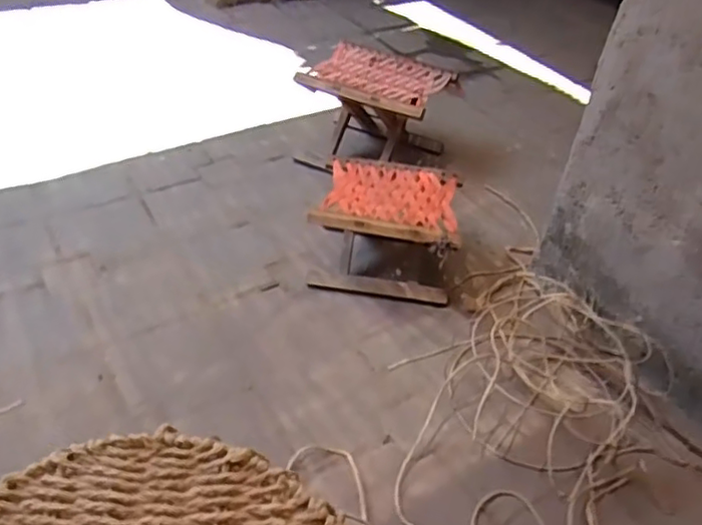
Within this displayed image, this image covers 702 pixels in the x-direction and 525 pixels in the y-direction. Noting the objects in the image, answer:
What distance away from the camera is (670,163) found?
1026mm

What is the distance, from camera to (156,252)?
134.5 cm

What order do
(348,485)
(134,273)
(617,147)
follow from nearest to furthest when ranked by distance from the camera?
(348,485)
(617,147)
(134,273)

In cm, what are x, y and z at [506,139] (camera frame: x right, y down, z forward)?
(44.9, -35.4, 184.8)

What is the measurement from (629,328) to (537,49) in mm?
1662

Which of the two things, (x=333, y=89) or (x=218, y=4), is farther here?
(x=218, y=4)

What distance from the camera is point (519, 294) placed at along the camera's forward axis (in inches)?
52.38

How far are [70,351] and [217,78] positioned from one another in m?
1.297

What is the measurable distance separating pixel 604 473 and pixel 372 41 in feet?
6.097

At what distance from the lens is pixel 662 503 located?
1.000 m

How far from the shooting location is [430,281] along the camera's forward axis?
1344 millimetres

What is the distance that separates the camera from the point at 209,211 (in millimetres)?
1468

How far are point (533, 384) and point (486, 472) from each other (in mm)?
221

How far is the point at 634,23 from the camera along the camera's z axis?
99.8 cm

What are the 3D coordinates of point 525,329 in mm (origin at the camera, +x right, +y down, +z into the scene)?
(341, 130, 1253)

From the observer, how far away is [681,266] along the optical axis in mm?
1066

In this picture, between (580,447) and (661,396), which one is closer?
(580,447)

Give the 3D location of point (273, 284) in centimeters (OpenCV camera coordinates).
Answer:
(-16.0, 4.4, 131.9)

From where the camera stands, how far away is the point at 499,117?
1.937 meters

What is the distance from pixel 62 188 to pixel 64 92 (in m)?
0.824

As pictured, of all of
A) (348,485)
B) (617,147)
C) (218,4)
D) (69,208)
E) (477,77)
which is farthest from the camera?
(218,4)

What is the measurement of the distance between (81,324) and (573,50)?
6.762 feet

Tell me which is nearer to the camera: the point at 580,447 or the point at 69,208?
the point at 580,447
